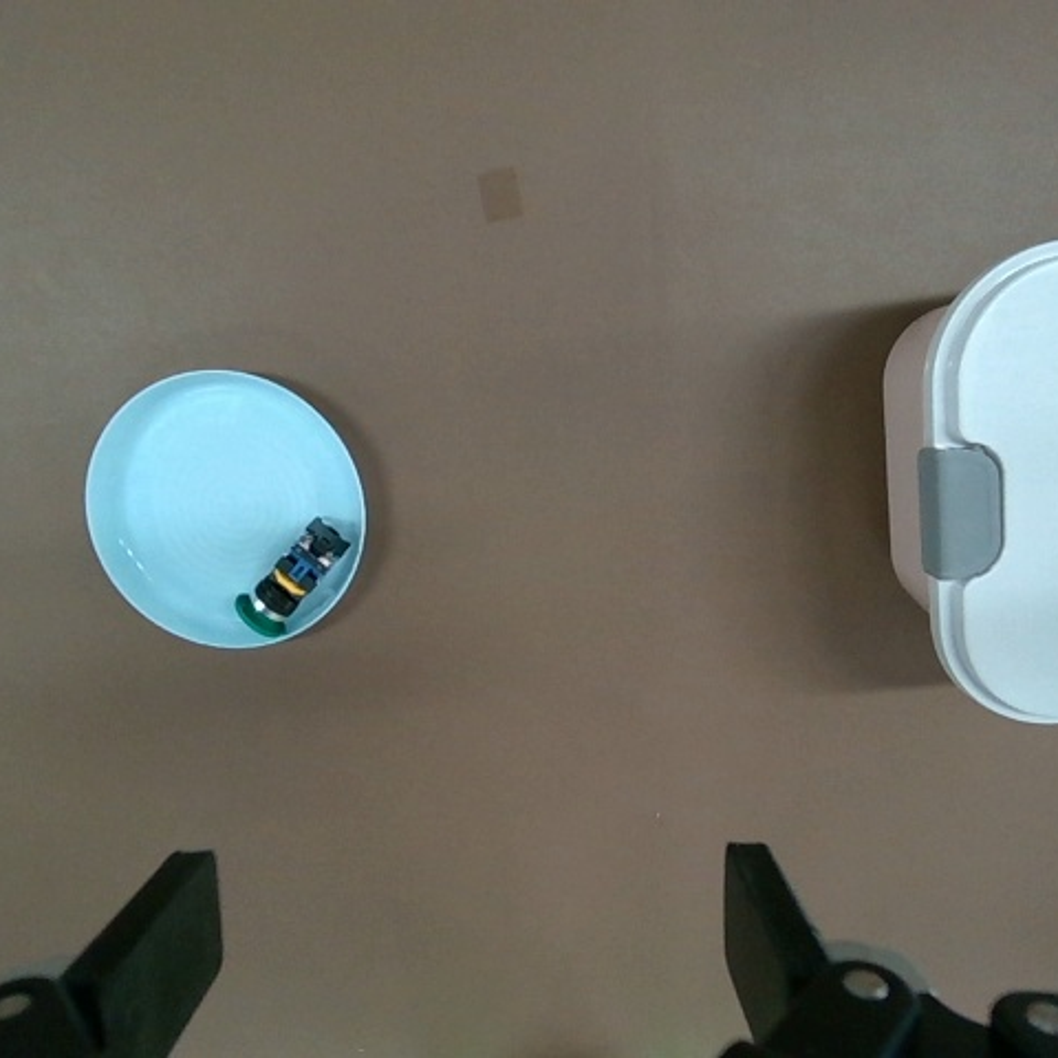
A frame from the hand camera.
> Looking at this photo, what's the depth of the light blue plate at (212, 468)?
Its depth is about 0.564 m.
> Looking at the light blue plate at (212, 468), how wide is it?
Approximately 0.185 m.
